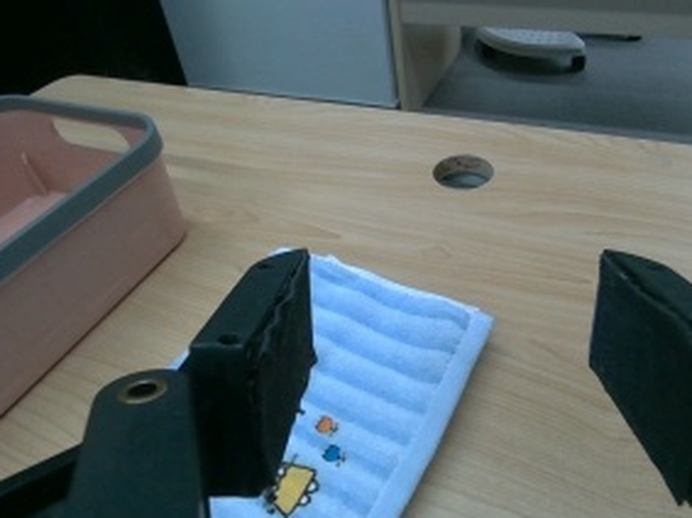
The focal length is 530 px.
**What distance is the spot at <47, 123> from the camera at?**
roughly 0.44 m

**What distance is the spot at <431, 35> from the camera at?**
roughly 1.65 m

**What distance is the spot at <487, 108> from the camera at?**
roughly 1.61 m

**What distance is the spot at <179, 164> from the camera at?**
roughly 0.50 m

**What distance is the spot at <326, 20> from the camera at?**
roughly 1.47 m

